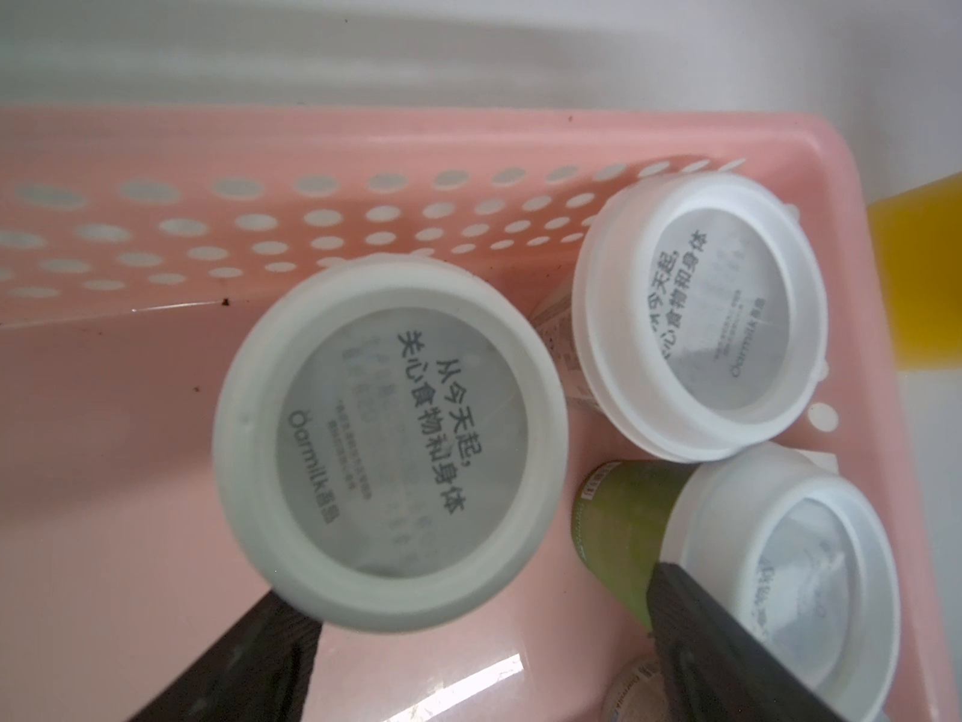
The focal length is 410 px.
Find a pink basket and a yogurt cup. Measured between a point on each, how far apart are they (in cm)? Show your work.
Pink basket: at (88, 216), depth ≈ 8.1 cm
Yogurt cup: at (393, 414), depth ≈ 7.8 cm
Gap in the image plane ≈ 7.2 cm
Depth gap = 8.1 − 7.8 = 0.3 cm
Distance = √(gap in the image plane² + depth gap²) = √(7.2² + 0.3²) = 7.2 cm
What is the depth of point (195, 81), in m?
0.141
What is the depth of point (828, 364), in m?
0.121
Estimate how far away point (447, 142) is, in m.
0.083
